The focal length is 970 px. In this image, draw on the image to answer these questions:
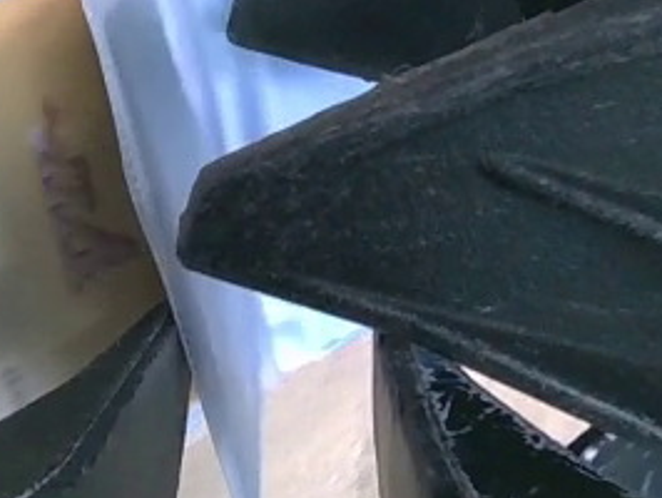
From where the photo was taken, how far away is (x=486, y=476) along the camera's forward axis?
0.083 meters

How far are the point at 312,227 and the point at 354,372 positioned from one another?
0.435 ft

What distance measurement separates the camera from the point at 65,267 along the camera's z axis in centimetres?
16.9

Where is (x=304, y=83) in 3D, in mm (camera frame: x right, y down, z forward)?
(-5, -33, 193)

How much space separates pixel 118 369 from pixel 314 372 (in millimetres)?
117

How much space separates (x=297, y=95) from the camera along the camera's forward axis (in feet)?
0.629

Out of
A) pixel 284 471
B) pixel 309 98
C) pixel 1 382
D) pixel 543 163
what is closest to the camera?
pixel 543 163

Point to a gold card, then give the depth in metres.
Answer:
[11,190], 0.160 metres

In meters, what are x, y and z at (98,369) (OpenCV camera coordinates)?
(-0.027, 0.014, 0.113)

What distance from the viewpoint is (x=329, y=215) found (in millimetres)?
107

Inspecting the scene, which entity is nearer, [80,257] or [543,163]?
[543,163]

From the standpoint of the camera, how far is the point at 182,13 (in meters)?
0.167

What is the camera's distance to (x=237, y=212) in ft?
0.354

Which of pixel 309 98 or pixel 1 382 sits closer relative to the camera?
pixel 1 382

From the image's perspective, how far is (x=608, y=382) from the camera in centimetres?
11.4

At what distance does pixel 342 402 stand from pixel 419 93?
0.144m

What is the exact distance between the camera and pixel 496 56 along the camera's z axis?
0.100 m
